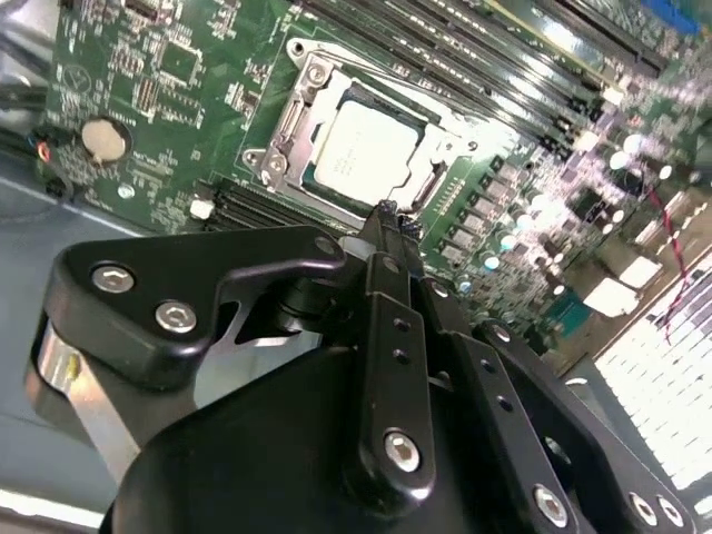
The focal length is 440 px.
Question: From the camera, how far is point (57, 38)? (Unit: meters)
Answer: Its depth is about 0.192m.

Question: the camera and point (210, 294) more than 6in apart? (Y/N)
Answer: N.

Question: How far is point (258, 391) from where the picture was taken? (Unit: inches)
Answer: Roughly 2.8in.

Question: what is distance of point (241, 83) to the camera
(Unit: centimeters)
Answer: Its depth is about 20.2cm.

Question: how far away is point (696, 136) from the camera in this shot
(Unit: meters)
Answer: The camera is 0.215m from point (696, 136).

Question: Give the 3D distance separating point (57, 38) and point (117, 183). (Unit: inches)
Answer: I'd say 2.7in.

